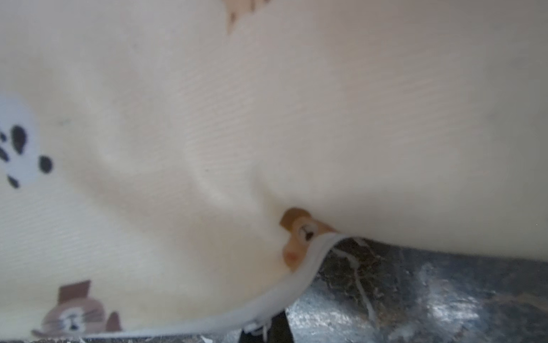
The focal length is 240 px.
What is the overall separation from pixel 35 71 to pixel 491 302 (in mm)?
212

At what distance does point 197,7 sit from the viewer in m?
0.075

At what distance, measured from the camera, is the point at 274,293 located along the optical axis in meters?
0.084

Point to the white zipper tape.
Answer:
[287,291]

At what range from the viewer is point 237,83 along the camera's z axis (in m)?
0.074

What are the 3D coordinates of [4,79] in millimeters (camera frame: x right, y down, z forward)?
(-110, -35, 93)

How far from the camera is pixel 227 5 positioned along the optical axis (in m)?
0.073

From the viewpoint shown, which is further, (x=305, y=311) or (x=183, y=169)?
(x=305, y=311)

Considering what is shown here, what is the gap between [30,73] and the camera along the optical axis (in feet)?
0.300

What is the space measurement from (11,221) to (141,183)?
2.72 inches

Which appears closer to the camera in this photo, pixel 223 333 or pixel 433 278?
pixel 433 278

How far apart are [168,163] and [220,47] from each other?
0.042m

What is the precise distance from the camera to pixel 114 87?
0.286 ft

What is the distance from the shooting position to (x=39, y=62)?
3.55 inches

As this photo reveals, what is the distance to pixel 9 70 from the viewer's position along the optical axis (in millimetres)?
92

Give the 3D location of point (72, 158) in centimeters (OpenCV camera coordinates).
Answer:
(-8.3, -0.5, 9.4)

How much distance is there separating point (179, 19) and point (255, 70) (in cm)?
3.0

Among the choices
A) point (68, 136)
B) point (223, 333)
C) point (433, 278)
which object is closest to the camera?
point (68, 136)
